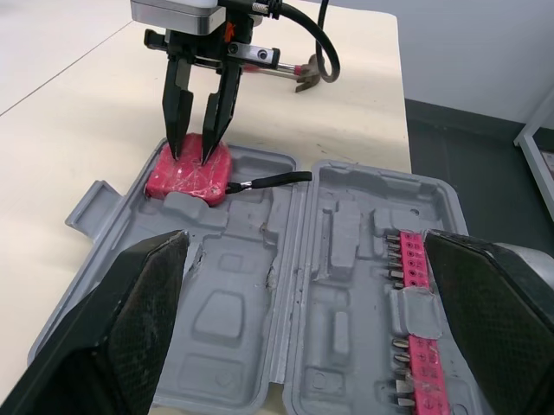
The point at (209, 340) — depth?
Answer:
19.5 cm
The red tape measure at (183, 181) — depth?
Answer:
25.5 cm
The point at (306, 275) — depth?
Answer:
21.1 cm
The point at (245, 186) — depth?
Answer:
26.5 cm
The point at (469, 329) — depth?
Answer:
7.8 cm
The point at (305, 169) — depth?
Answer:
31.2 cm
